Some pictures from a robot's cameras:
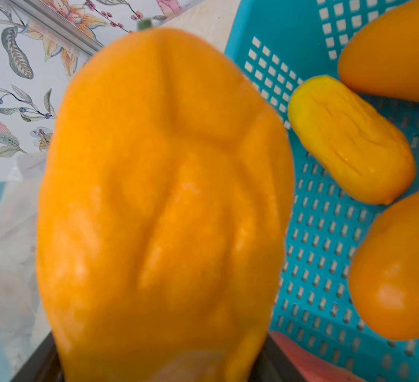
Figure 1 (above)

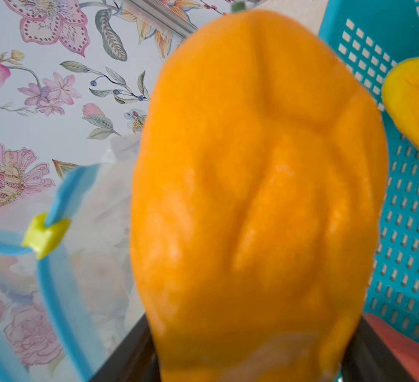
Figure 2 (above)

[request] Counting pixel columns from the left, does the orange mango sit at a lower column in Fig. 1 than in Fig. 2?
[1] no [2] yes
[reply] 2
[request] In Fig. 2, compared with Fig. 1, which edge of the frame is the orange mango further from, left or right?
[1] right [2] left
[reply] 2
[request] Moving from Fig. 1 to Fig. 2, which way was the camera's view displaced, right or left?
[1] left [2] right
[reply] 1
